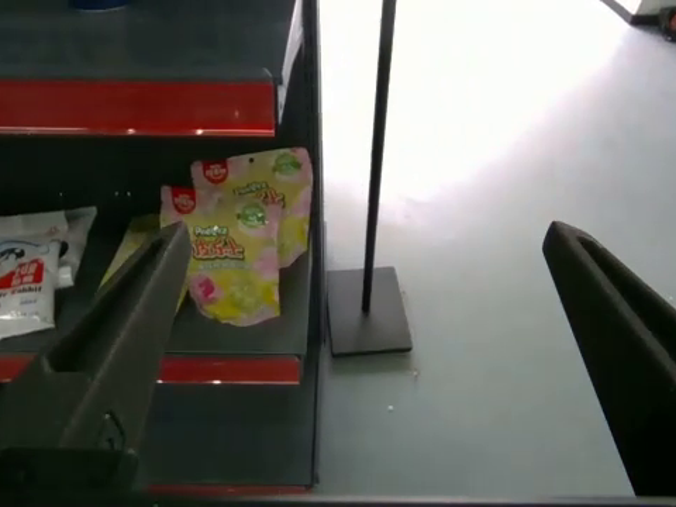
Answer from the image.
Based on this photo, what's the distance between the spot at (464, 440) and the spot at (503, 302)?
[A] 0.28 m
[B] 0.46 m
B
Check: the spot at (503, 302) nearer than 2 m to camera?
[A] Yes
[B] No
A
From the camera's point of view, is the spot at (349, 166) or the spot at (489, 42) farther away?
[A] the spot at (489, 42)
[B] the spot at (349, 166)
A
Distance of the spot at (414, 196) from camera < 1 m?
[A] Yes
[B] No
B
